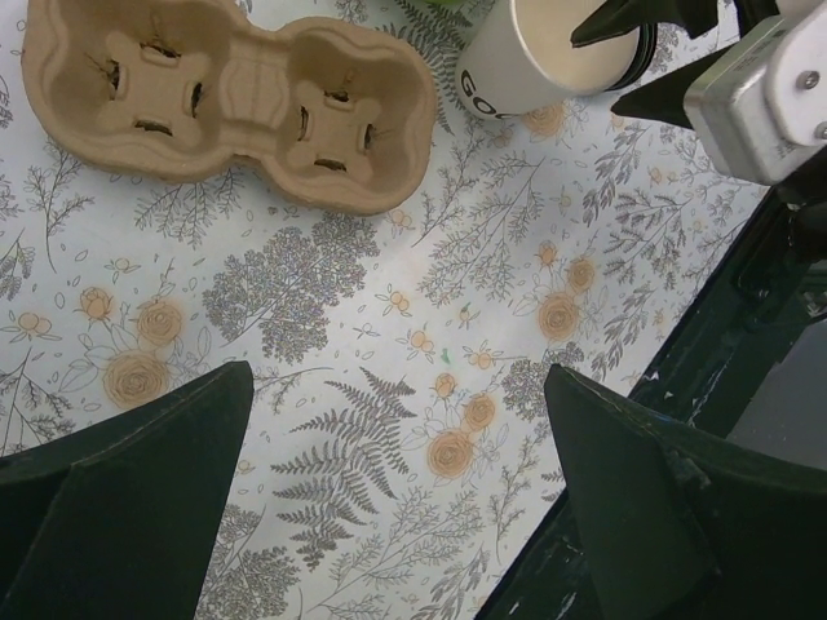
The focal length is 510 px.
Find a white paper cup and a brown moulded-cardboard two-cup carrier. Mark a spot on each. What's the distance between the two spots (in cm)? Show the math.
White paper cup: pixel (521, 65), depth ≈ 29.4 cm
Brown moulded-cardboard two-cup carrier: pixel (173, 91), depth ≈ 30.0 cm
Difference across the image ≈ 20.6 cm
Depth difference = 30.0 - 29.4 = 0.6 cm
Straight-line distance = √(difference across the image² + depth difference²) = √(20.6² + 0.6²) = 20.6 cm
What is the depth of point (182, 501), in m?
0.105
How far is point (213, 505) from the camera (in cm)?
12.2
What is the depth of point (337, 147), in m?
0.336
